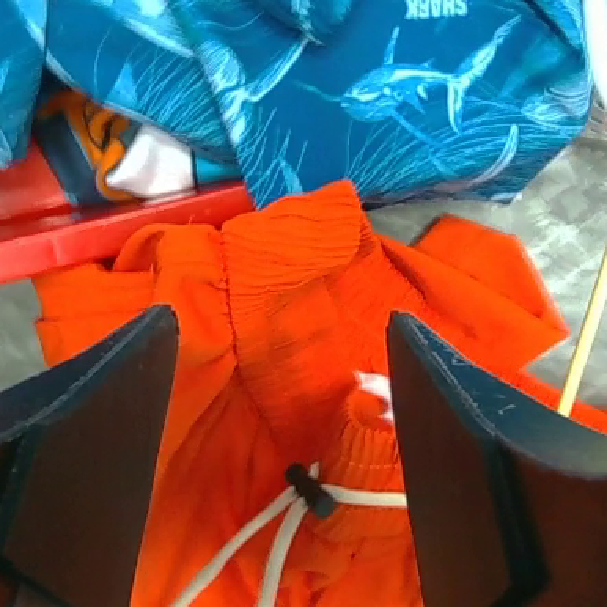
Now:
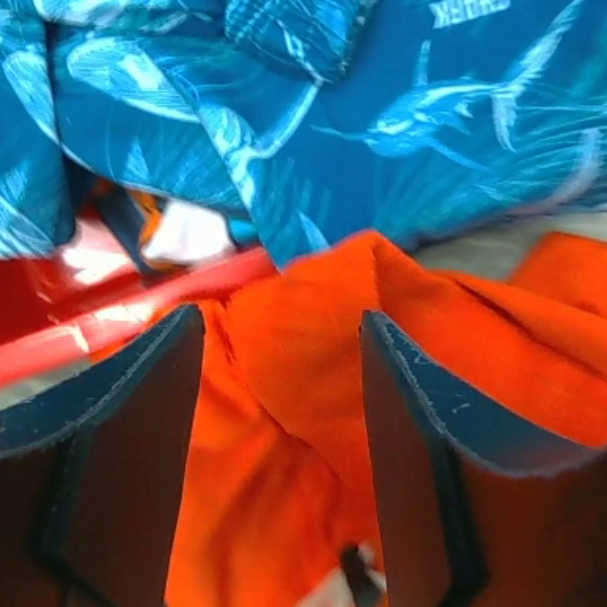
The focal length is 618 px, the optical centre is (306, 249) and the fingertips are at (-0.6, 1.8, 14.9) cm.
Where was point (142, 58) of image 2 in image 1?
out of view
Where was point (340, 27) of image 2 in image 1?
out of view
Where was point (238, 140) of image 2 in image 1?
[235, 81]
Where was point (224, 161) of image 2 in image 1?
[217, 98]
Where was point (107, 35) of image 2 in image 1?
out of view
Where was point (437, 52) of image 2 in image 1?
[404, 39]
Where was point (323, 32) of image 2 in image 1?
out of view
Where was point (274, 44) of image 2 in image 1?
out of view
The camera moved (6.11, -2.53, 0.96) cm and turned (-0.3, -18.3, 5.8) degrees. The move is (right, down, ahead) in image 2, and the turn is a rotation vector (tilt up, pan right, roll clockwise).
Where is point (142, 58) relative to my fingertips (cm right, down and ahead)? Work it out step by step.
In image 1: out of view, so can't triangulate
Depth ≈ 20.6 cm
Right of the camera = (x - centre x) × depth / focal length = (142 - 306) × 20.6 / 618 = -5.5 cm
Down from the camera = (y - centre y) × depth / focal length = (58 - 249) × 20.6 / 618 = -6.4 cm
From the fingertips = (right, down, depth) - fingertips = (-5.5, -6.4, 20.6) - (-0.6, 1.8, 14.9) = (-4.9, -8.2, 5.7) cm
Between the fingers? no
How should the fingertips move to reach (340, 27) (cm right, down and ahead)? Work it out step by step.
In image 1: out of view, so can't triangulate
Depth ≈ 19.2 cm
Right of the camera = (x - centre x) × depth / focal length = (340 - 306) × 19.2 / 618 = 1.1 cm
Down from the camera = (y - centre y) × depth / focal length = (27 - 249) × 19.2 / 618 = -6.9 cm
From the fingertips = (right, down, depth) - fingertips = (1.1, -6.9, 19.2) - (-0.6, 1.8, 14.9) = (1.7, -8.7, 4.3) cm
Between the fingers? no
